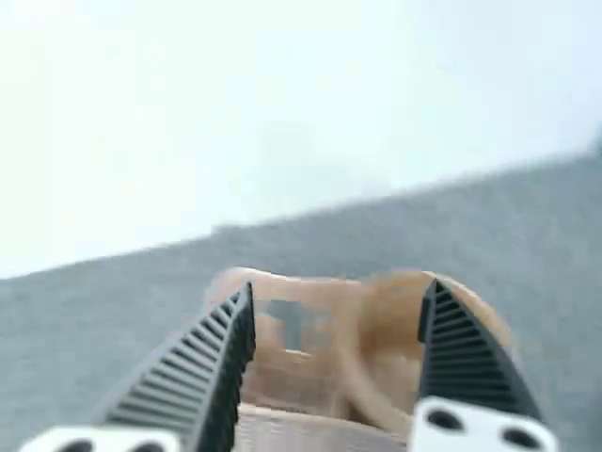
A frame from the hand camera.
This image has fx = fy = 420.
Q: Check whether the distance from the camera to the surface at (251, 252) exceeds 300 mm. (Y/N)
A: Y.
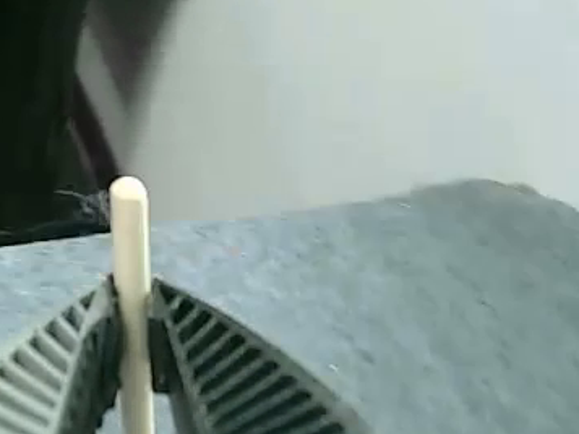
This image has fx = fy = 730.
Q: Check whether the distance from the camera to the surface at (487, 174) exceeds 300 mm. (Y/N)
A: Y.
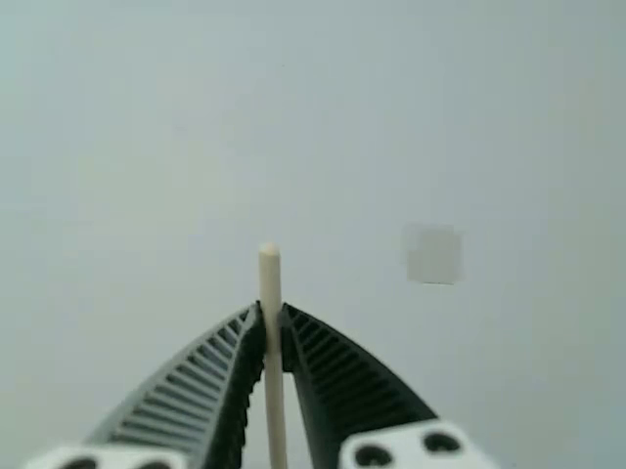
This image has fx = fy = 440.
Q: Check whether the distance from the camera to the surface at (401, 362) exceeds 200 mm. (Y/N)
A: Y.
